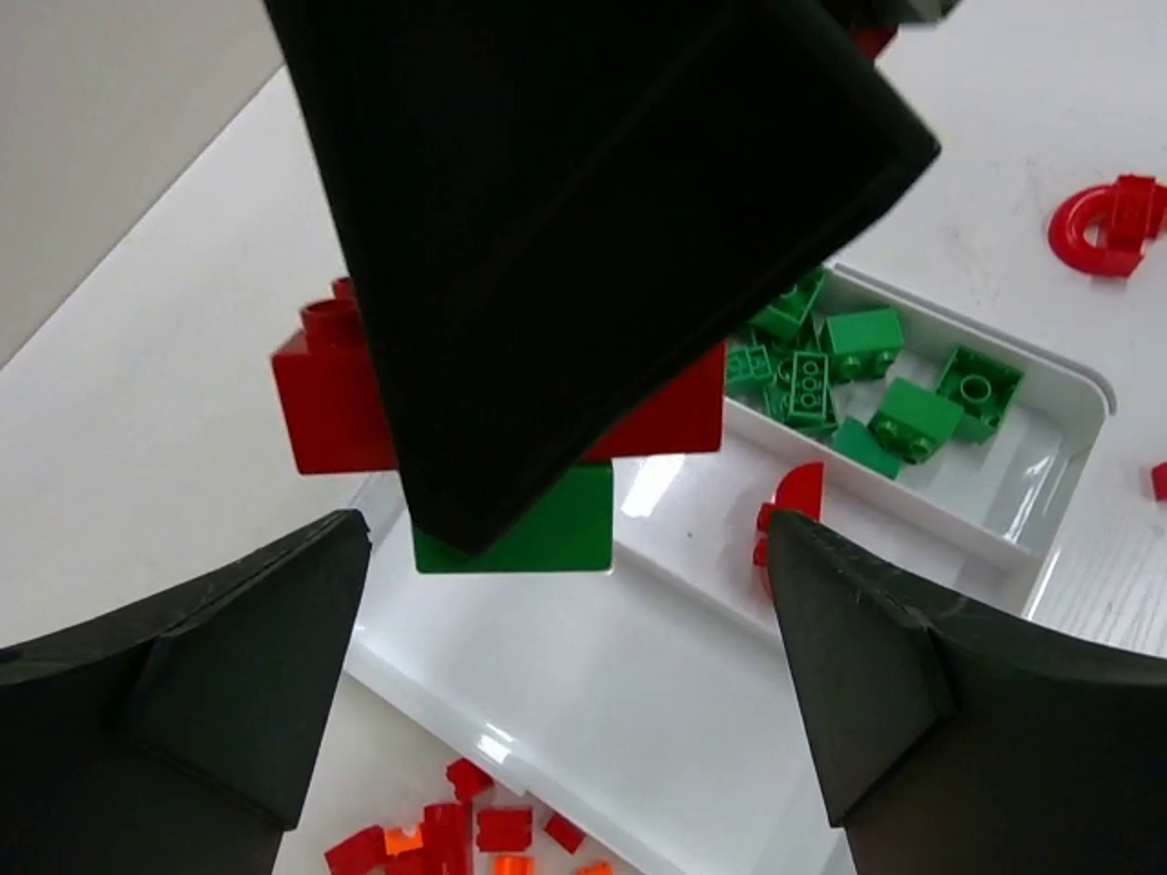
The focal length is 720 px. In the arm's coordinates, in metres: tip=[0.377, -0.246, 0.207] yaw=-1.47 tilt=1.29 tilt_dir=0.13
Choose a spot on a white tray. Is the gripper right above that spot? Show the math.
White tray: pixel (626, 693)
Going straight down, the gripper lands at: (560, 525)
Offset right in the picture ≈ -0.004 m
Offset up in the picture ≈ -0.021 m
Picture right, in the arm's axes = (cos(yaw), sin(yaw)) = (cos(-1.47), sin(-1.47)) = (0.101, -0.995)
Picture up, in the arm's axes = (-sin(yaw), cos(yaw)) = (0.995, 0.101)
Move = offset right × picture right + offset up × picture up = -0.004 × (0.101, -0.995) + (-0.021) × (0.995, 0.101) = (-0.021, 0.002) m
Goal = tip + move = (0.377, -0.246) + (-0.021, 0.002) = (0.356, -0.244) m
Length of the move = √((-0.021)² + 0.002²) = 0.021 m
Lined up (within 0.02 m)? 0.021 ≥ 0.02, so no
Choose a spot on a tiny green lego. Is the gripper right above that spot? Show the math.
Tiny green lego: pixel (914, 420)
Going straight down, the gripper lands at: (560, 525)
Offset right in the picture ≈ 0.128 m
Offset up in the picture ≈ 0.087 m
Picture right, in the arm's axes = (cos(yaw), sin(yaw)) = (cos(-1.47), sin(-1.47)) = (0.101, -0.995)
Picture up, in the arm's axes = (-sin(yaw), cos(yaw)) = (0.995, 0.101)
Move = offset right × picture right + offset up × picture up = 0.128 × (0.101, -0.995) + 0.087 × (0.995, 0.101) = (0.099, -0.119) m
Goal = tip + move = (0.377, -0.246) + (0.099, -0.119) = (0.476, -0.365) m
Length of the move = √(0.099² + (-0.119)²) = 0.155 m
Lined up (within 0.02 m)? 0.155 ≥ 0.02, so no
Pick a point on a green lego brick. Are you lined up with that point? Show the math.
Green lego brick: pixel (981, 383)
Going straight down, the gripper lands at: (560, 525)
Offset right in the picture ≈ 0.164 m
Offset up in the picture ≈ 0.106 m
Picture right, in the arm's axes = (cos(yaw), sin(yaw)) = (cos(-1.47), sin(-1.47)) = (0.101, -0.995)
Picture up, in the arm's axes = (-sin(yaw), cos(yaw)) = (0.995, 0.101)
Move = offset right × picture right + offset up × picture up = 0.164 × (0.101, -0.995) + 0.106 × (0.995, 0.101) = (0.122, -0.152) m
Goal = tip + move = (0.377, -0.246) + (0.122, -0.152) = (0.499, -0.398) m
Length of the move = √(0.122² + (-0.152)²) = 0.195 m
Lined up (within 0.02 m)? 0.195 ≥ 0.02, so no
